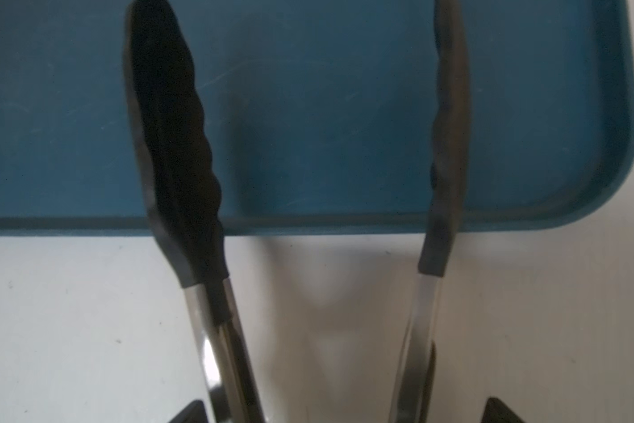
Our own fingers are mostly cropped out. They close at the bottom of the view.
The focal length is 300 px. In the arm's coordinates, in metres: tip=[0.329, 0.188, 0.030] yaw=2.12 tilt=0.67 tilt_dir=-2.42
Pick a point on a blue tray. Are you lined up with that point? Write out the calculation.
Blue tray: pixel (317, 61)
Going straight down, the gripper lands at: (349, 400)
Error right in the image ≈ -0.014 m
Error up in the image ≈ 0.133 m
Image right, in the arm's axes = (cos(yaw), sin(yaw)) = (cos(2.12), sin(2.12)) = (-0.522, 0.853)
Image up, in the arm's axes = (-sin(yaw), cos(yaw)) = (-0.853, -0.522)
Move = error right × image right + error up × image up = -0.014 × (-0.522, 0.853) + 0.133 × (-0.853, -0.522) = (-0.106, -0.081) m
Target = tip + move = (0.329, 0.188) + (-0.106, -0.081) = (0.223, 0.107) m
Length of the move = √((-0.106)² + (-0.081)²) = 0.133 m
Lined up (within 0.02 m)? 0.133 ≥ 0.02, so no
